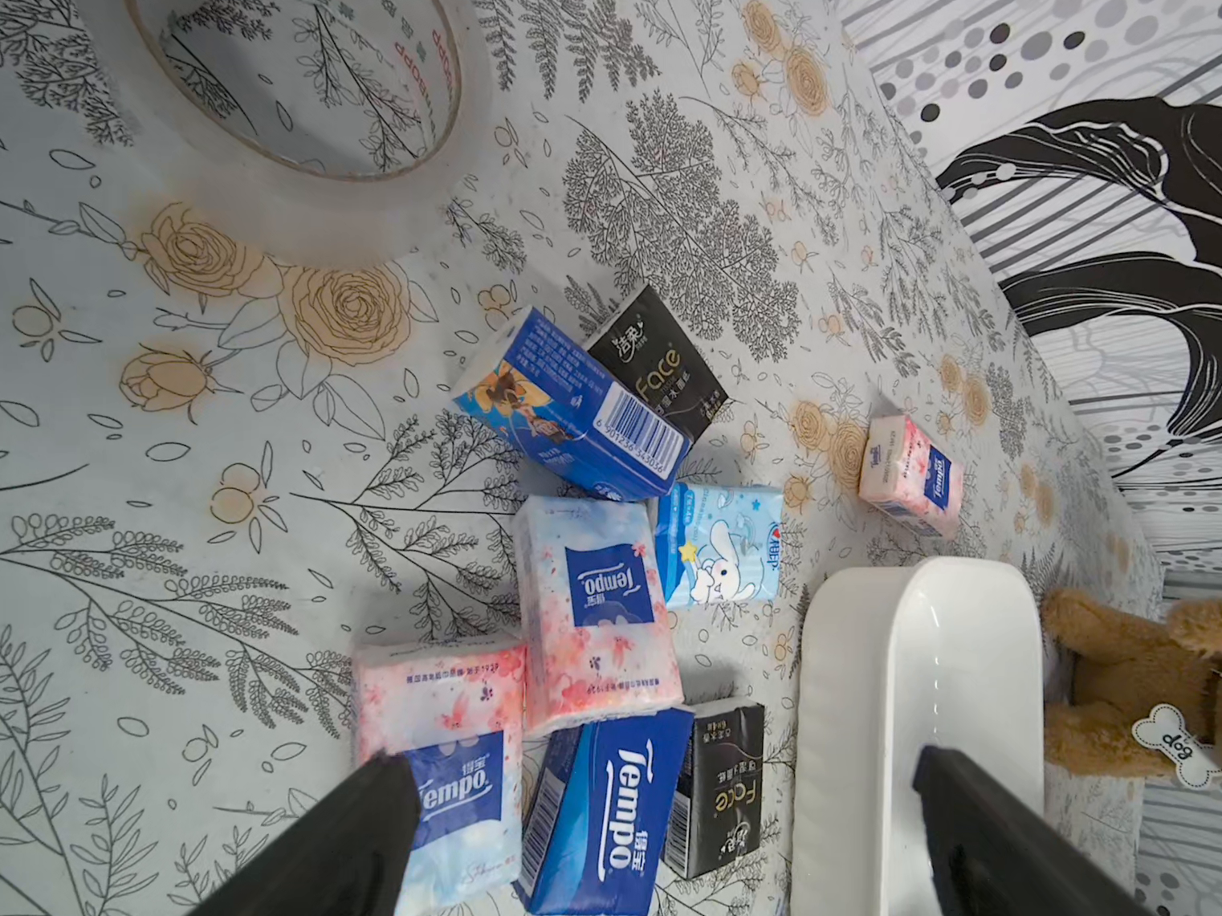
Would the corner pink packet at [589, 583] be too wide to fit between fingers spread 3.5in apart? Reply YES or NO.
=> NO
To place the corner pink packet at [589, 583] at the small black packet at [642, 346], would a person move it down or up in the picture?
=> up
Toward the corner pink packet at [589, 583] in the image: is the barcode packet at [535, 386] moved up or down?
=> down
Up or down in the image: which way must the rabbit packet at [718, 527] move to reach the small black packet at [642, 346]?
=> up
